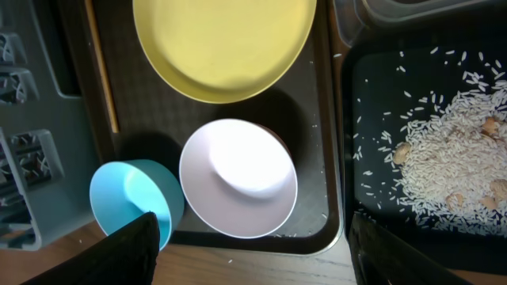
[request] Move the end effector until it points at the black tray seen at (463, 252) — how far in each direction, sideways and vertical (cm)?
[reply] 19.3 cm to the right, 11.6 cm down
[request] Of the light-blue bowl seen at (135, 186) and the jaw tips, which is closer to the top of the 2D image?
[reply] the light-blue bowl seen at (135, 186)
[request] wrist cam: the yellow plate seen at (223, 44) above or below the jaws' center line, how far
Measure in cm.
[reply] 5.2 cm up
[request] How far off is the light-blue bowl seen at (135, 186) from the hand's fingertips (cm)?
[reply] 29.8 cm
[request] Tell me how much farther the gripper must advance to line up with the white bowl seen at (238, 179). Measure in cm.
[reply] 17.6 cm
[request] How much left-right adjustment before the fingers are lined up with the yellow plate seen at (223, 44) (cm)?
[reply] 3.0 cm to the left
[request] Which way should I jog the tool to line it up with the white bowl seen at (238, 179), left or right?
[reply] left
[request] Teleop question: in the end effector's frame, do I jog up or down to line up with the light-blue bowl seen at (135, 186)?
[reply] down
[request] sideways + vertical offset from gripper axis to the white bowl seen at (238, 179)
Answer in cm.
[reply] 1.5 cm to the left, 8.9 cm down
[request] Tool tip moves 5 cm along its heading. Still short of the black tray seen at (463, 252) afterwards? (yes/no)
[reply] yes
